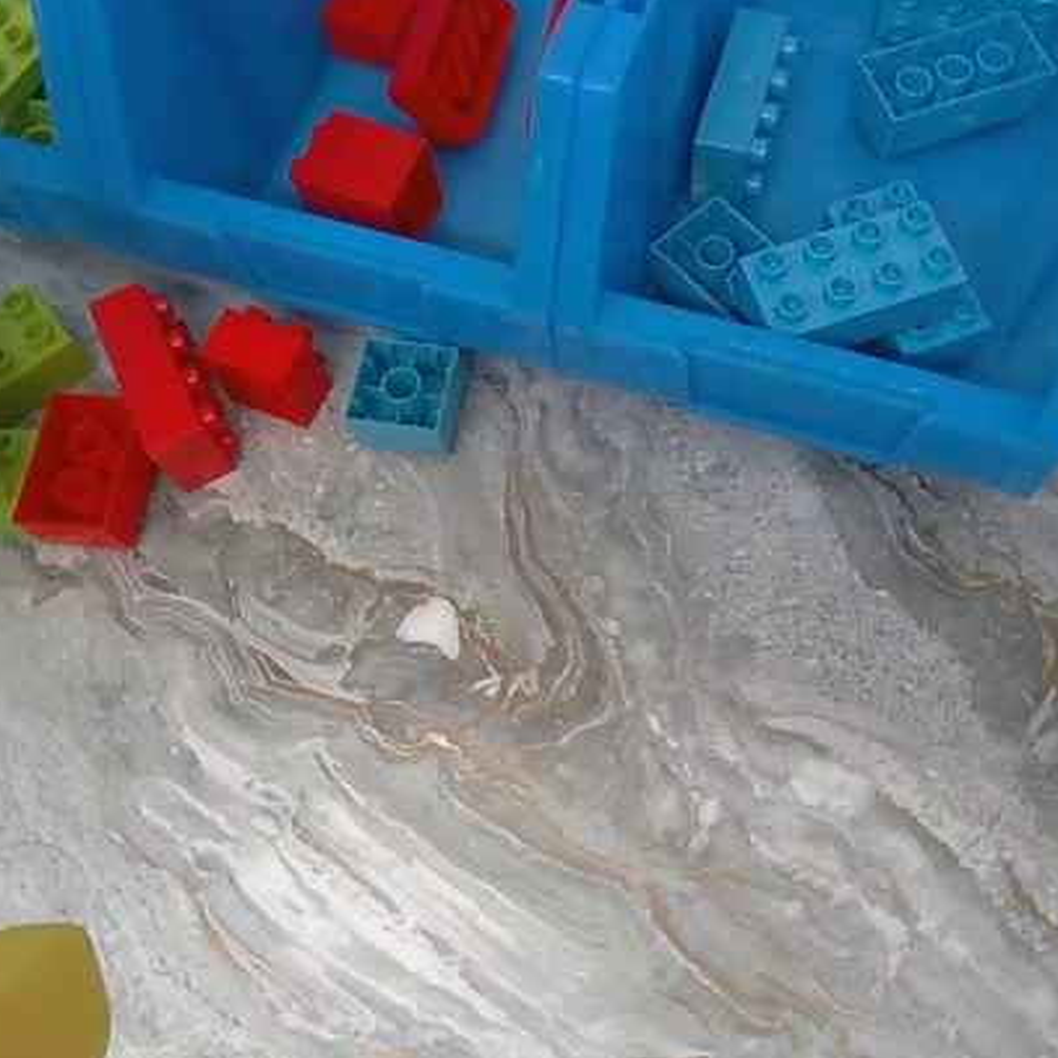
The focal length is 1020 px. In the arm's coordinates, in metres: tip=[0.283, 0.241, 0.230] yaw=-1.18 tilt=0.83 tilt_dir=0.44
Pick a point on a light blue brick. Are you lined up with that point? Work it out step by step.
Light blue brick: at (957, 82)
Spot straight below the gripper: (639, 977)
Gap right in the picture ≈ 0.126 m
Gap up in the picture ≈ 0.295 m
Picture right, in the arm's axes = (cos(yaw), sin(yaw)) = (cos(-1.18), sin(-1.18)) = (0.381, -0.925)
Picture up, in the arm's axes = (-sin(yaw), cos(yaw)) = (0.925, 0.381)
Move = gap right * picture right + gap up * picture up = 0.126 * (0.381, -0.925) + 0.295 * (0.925, 0.381) = (0.321, -0.004) m
Target = tip + move = (0.283, 0.241) + (0.321, -0.004) = (0.604, 0.237) m
Length of the move = sqrt(0.321^2 + (-0.004)^2) = 0.321 m
Lined up (within 0.02 m)? 0.321 >= 0.02, so no
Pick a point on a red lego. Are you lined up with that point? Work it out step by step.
Red lego: at (186, 433)
Spot straight below the gripper: (639, 977)
Gap right in the picture ≈ -0.136 m
Gap up in the picture ≈ 0.163 m
Picture right, in the arm's axes = (cos(yaw), sin(yaw)) = (cos(-1.18), sin(-1.18)) = (0.381, -0.925)
Picture up, in the arm's axes = (-sin(yaw), cos(yaw)) = (0.925, 0.381)
Move = gap right * picture right + gap up * picture up = -0.136 * (0.381, -0.925) + 0.163 * (0.925, 0.381) = (0.099, 0.188) m
Target = tip + move = (0.283, 0.241) + (0.099, 0.188) = (0.382, 0.429) m
Length of the move = sqrt(0.099^2 + 0.188^2) = 0.212 m
Lined up (within 0.02 m)? 0.212 >= 0.02, so no
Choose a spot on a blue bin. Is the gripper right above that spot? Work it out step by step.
Blue bin: at (194, 74)
Spot straight below the gripper: (639, 977)
Gap right in the picture ≈ -0.135 m
Gap up in the picture ≈ 0.279 m
Picture right, in the arm's axes = (cos(yaw), sin(yaw)) = (cos(-1.18), sin(-1.18)) = (0.381, -0.925)
Picture up, in the arm's axes = (-sin(yaw), cos(yaw)) = (0.925, 0.381)
Move = gap right * picture right + gap up * picture up = -0.135 * (0.381, -0.925) + 0.279 * (0.925, 0.381) = (0.207, 0.231) m
Target = tip + move = (0.283, 0.241) + (0.207, 0.231) = (0.490, 0.472) m
Length of the move = sqrt(0.207^2 + 0.231^2) = 0.310 m
Lined up (within 0.02 m)? 0.310 >= 0.02, so no
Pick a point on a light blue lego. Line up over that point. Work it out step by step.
Light blue lego: at (749, 87)
Spot straight below the gripper: (639, 977)
Gap right in the picture ≈ 0.050 m
Gap up in the picture ≈ 0.288 m
Picture right, in the arm's axes = (cos(yaw), sin(yaw)) = (cos(-1.18), sin(-1.18)) = (0.381, -0.925)
Picture up, in the arm's axes = (-sin(yaw), cos(yaw)) = (0.925, 0.381)
Move = gap right * picture right + gap up * picture up = 0.050 * (0.381, -0.925) + 0.288 * (0.925, 0.381) = (0.285, 0.063) m
Target = tip + move = (0.283, 0.241) + (0.285, 0.063) = (0.568, 0.304) m
Length of the move = sqrt(0.285^2 + 0.063^2) = 0.292 m
Lined up before the move (within 0.02 m)? 0.292 >= 0.02, so no
